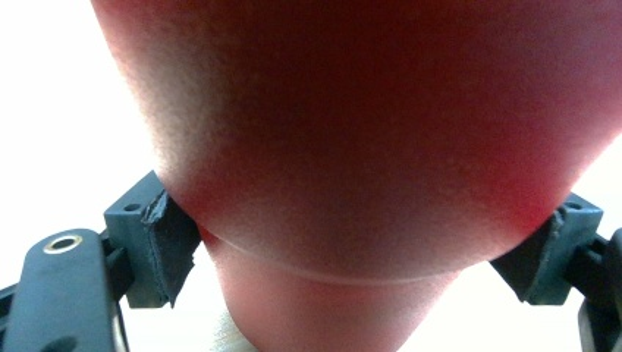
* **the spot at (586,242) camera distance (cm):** 7.1
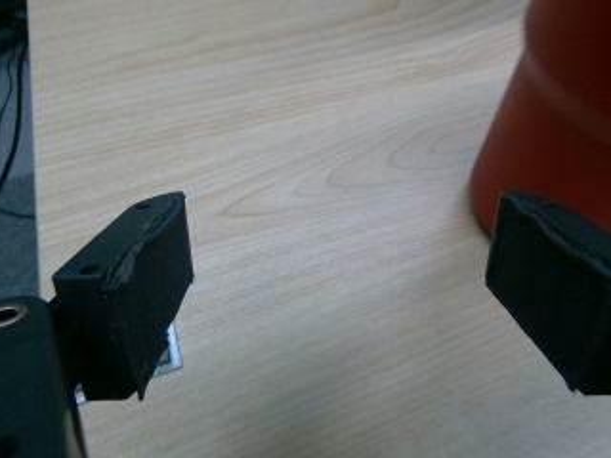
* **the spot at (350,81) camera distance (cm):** 22.1
